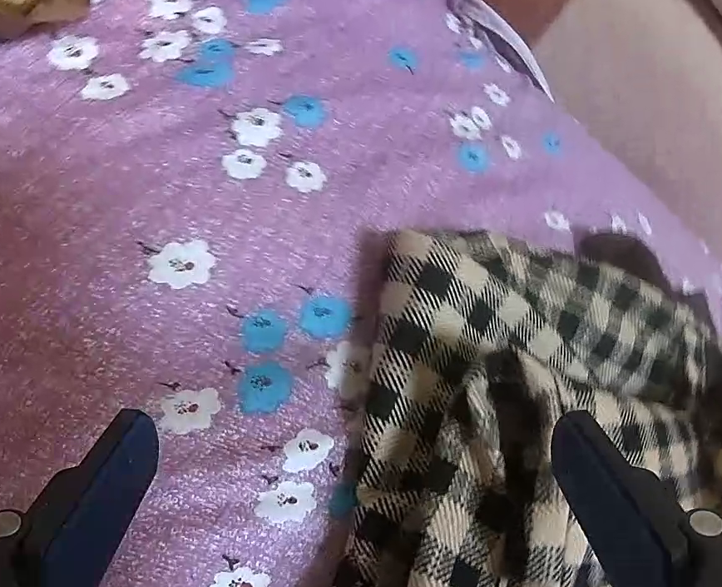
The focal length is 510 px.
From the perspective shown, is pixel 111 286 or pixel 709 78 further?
pixel 709 78

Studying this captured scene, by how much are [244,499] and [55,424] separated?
0.237ft

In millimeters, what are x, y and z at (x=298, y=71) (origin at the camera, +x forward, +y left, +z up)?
(263, 35, 122)

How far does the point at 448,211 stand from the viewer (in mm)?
279

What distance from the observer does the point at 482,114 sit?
0.338m

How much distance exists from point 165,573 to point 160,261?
11.7 centimetres

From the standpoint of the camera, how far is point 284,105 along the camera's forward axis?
249 millimetres

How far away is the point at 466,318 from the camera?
8.26 inches

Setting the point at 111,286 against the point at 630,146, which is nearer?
the point at 111,286

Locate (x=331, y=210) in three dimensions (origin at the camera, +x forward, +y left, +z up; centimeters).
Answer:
(24.0, 1.4, 3.9)

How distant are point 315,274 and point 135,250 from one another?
7.8cm

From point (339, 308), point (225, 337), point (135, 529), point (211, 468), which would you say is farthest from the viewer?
point (339, 308)

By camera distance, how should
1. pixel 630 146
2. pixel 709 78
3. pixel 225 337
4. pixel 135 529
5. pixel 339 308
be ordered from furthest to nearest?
pixel 630 146, pixel 709 78, pixel 339 308, pixel 225 337, pixel 135 529

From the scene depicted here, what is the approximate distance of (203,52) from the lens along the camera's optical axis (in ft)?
0.771

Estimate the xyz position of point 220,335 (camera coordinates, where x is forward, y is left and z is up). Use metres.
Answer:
(0.192, 0.054, -0.016)

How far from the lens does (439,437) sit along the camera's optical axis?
0.180 metres

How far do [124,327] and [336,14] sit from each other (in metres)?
0.231

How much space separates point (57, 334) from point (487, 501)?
0.537ft

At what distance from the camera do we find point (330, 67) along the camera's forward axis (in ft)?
0.905

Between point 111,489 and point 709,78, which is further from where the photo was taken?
point 709,78

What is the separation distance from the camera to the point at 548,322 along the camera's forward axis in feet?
0.783

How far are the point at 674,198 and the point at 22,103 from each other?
0.561 metres

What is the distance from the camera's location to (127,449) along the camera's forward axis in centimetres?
9.5
